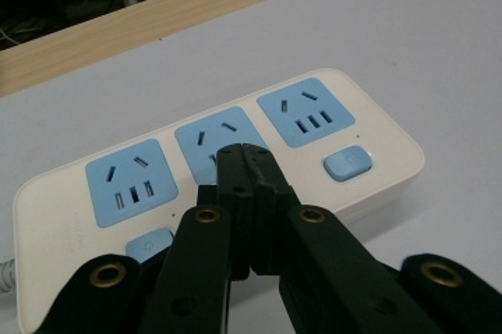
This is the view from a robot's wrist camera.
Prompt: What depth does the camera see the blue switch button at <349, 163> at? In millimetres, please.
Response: The distance between the lens and the blue switch button at <349, 163> is 120 millimetres.

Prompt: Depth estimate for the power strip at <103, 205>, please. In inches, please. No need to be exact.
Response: Looking through the camera, the power strip at <103, 205> is about 5 inches away.

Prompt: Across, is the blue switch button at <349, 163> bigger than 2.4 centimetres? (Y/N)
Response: N

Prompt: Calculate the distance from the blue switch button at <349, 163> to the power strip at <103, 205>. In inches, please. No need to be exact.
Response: From the blue switch button at <349, 163> to the power strip at <103, 205> it is 4 inches.

